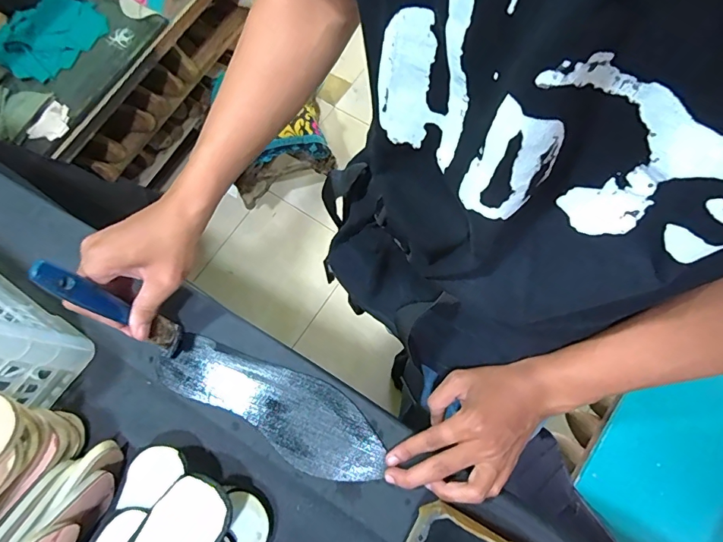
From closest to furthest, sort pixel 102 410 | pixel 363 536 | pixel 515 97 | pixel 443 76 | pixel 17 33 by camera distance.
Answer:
pixel 515 97
pixel 443 76
pixel 363 536
pixel 102 410
pixel 17 33

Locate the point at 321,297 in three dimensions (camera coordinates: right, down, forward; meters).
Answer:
(-0.124, 0.084, 1.354)

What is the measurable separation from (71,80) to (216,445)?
0.854 m

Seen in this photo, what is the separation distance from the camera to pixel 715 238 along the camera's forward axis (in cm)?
21.9

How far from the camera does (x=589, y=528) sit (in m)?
0.568

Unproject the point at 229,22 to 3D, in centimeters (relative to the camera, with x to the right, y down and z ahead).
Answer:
(-35.3, -66.6, 116.8)

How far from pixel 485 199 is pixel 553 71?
0.282 ft

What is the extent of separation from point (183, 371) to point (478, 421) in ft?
0.968

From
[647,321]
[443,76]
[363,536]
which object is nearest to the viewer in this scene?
[443,76]

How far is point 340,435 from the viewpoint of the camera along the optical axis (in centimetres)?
42.2

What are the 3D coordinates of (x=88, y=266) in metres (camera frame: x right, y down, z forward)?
(-0.225, -0.004, 0.360)

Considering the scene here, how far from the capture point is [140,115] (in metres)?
1.083

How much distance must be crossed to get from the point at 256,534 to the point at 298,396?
0.407 feet

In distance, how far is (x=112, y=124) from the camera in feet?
3.384

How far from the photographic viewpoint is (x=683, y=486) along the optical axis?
622 mm

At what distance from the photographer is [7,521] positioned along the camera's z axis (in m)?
0.359

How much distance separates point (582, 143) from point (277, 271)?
1.214 m

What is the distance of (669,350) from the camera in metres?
0.345

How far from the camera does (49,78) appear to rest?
2.917 ft

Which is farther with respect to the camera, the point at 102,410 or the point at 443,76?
the point at 102,410

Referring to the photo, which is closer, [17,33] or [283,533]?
[283,533]

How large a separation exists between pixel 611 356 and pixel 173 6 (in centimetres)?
105.3
